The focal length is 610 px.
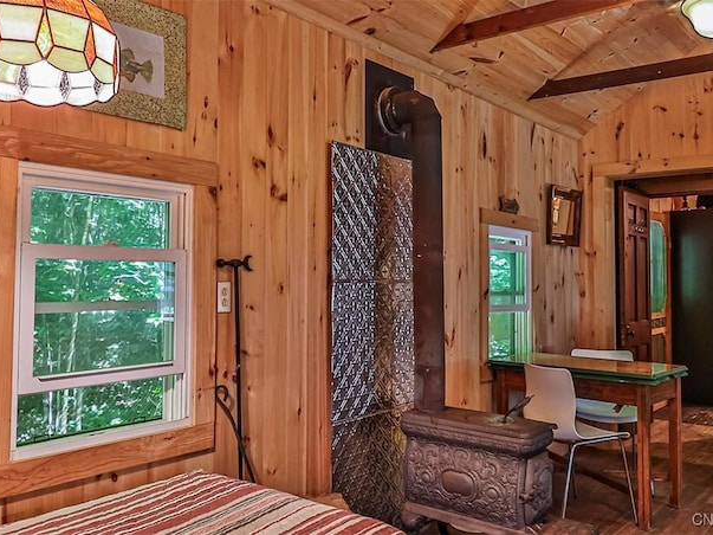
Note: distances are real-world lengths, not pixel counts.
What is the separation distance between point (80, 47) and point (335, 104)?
5.55 feet

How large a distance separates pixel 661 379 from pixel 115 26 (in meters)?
3.15

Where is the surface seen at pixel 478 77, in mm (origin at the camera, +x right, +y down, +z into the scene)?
(772, -1202, 3887)

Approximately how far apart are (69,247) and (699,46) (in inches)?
186

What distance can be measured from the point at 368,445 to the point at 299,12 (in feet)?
6.84

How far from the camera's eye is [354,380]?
3.00 m

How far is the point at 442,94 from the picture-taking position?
3.71 meters

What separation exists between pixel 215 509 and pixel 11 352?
780mm

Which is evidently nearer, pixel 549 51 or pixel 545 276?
pixel 549 51

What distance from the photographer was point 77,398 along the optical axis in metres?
2.11

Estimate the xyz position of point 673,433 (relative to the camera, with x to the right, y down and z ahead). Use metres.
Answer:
(1.86, 0.97, 3.58)

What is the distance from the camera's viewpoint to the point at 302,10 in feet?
9.10

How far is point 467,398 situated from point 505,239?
1.22 m

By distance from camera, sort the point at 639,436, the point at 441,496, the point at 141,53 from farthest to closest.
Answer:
the point at 639,436 > the point at 441,496 > the point at 141,53

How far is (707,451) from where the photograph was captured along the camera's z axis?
474 centimetres

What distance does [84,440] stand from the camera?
79.4 inches

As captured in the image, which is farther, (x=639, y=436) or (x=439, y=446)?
(x=639, y=436)

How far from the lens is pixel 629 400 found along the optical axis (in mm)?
3410

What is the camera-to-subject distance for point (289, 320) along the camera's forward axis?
2706mm

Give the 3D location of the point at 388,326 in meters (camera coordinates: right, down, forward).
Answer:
(0.17, 0.30, 3.19)

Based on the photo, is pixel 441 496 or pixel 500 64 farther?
pixel 500 64

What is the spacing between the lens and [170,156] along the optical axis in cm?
226

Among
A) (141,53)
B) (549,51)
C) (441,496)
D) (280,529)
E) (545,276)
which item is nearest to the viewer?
(280,529)
